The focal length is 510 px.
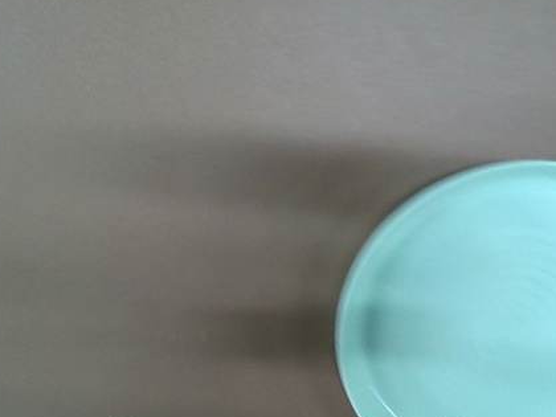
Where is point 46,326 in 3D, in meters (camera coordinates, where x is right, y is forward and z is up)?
(-0.133, 0.304, -0.068)

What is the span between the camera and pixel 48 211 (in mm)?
290

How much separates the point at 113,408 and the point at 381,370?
6.38 inches

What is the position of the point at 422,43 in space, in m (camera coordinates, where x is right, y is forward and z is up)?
(0.069, 0.242, 0.078)

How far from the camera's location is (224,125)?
265 millimetres

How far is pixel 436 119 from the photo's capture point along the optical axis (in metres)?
0.247

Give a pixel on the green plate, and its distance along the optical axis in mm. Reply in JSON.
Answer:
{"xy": [528, 323], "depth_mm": 254}

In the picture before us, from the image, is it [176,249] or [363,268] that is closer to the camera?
[363,268]

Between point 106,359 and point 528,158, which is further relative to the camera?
point 106,359

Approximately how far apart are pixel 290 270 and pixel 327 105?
0.088 meters

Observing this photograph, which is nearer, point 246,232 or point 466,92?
point 466,92

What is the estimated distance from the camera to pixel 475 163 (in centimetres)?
24.8

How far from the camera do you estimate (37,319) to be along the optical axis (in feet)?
0.997

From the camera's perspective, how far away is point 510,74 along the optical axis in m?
0.238

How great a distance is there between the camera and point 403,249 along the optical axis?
25.6cm

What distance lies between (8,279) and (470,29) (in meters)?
0.280

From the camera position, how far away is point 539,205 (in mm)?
242

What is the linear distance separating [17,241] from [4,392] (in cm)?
9.8
